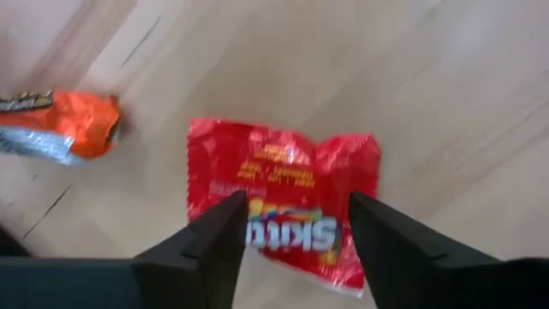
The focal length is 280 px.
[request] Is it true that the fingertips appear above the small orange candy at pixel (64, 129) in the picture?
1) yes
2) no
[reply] 2)
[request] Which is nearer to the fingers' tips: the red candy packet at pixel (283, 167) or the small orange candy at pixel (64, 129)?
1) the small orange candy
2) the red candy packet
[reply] 2)
